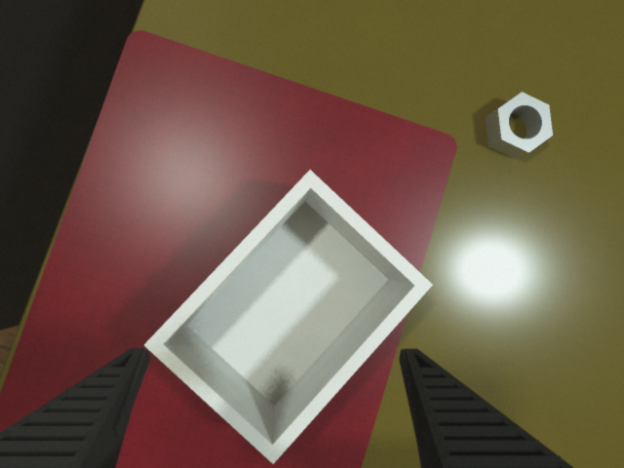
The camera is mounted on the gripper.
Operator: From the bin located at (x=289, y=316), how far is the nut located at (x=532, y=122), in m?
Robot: 0.231 metres
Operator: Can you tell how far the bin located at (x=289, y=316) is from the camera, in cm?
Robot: 31.9 centimetres
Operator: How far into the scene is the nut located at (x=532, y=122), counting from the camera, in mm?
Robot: 333 millimetres
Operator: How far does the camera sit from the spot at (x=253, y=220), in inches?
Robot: 12.8 inches
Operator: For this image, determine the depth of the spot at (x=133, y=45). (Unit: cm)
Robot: 32.4 centimetres
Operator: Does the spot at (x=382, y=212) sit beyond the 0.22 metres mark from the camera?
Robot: Yes
